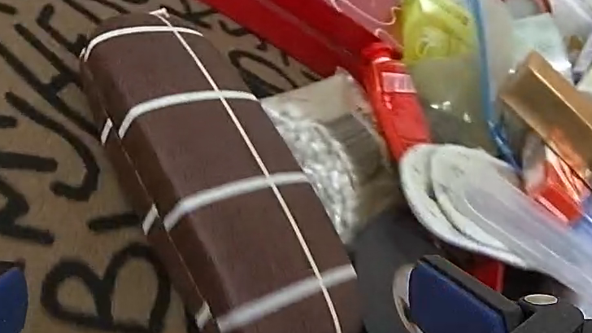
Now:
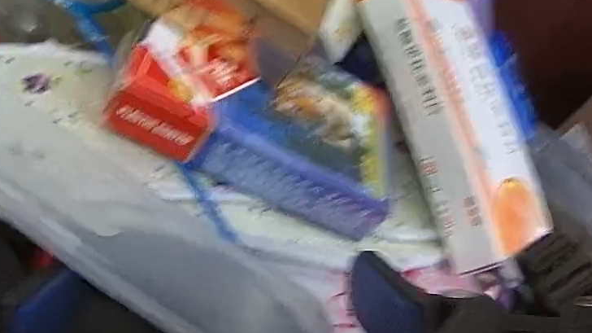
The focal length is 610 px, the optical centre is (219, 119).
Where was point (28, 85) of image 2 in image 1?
[487, 175]
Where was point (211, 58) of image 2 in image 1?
[572, 174]
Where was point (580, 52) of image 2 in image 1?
out of view
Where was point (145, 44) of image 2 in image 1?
[548, 162]
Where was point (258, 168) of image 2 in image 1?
out of view
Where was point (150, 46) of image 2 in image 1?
[550, 164]
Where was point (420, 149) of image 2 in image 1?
out of view
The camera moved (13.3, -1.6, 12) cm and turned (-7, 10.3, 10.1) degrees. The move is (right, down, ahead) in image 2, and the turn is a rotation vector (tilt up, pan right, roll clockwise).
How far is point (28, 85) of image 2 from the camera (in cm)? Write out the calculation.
Same point in image 1: (487, 175)
Lens distortion: too large to triangulate
Estimated depth ≈ 17.0 cm
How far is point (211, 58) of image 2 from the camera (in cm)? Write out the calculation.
Same point in image 1: (572, 174)
Lens distortion: too large to triangulate
Estimated depth ≈ 18.6 cm
